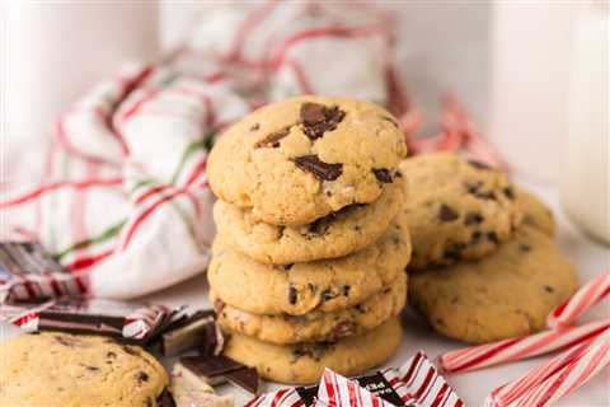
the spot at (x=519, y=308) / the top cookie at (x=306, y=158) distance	116 mm
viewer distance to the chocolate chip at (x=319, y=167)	480 mm
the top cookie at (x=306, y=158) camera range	482 mm
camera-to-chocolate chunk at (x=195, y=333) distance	534 mm
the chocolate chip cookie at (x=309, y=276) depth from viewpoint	490 mm
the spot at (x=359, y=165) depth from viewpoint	480 mm
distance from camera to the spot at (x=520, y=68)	703 mm
